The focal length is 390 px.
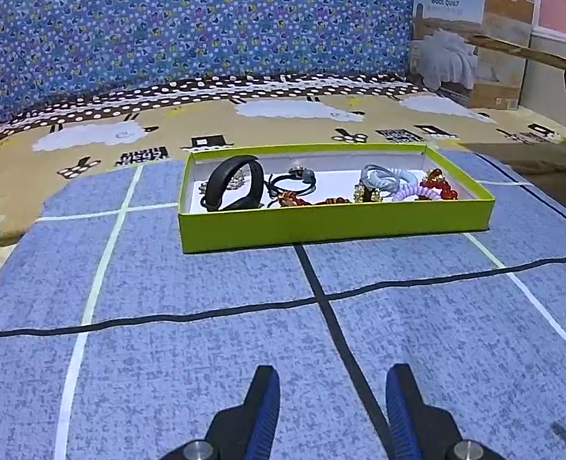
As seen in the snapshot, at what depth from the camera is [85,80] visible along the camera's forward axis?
1235 mm

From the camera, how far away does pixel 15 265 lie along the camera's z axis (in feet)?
0.94

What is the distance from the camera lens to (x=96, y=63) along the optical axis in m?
1.22

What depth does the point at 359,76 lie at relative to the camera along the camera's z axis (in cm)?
150.2

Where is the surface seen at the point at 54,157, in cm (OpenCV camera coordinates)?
(-50.4, -16.9, 75.1)

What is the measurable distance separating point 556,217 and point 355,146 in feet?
0.82

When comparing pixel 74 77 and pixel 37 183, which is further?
pixel 74 77

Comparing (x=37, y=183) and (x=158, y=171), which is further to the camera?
(x=37, y=183)

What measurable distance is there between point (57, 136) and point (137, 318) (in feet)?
2.98

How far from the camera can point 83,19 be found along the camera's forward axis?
112.5cm

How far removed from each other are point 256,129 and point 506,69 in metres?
1.02

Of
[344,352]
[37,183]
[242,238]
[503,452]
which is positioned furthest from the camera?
[37,183]

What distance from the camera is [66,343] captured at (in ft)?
0.70

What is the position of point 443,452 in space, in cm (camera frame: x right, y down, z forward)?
(3.4, 4.8, 7.0)

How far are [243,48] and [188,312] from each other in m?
1.34

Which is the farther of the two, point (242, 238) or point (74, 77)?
point (74, 77)

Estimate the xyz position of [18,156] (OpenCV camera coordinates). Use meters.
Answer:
(-0.644, -0.194, 0.784)

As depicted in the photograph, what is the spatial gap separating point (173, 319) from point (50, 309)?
0.10 meters

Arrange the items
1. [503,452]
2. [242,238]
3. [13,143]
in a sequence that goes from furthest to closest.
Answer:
[13,143], [242,238], [503,452]

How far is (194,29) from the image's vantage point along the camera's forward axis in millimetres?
1271

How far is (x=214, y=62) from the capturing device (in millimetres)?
1357

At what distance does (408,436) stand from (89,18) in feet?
4.98

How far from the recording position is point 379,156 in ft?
1.48
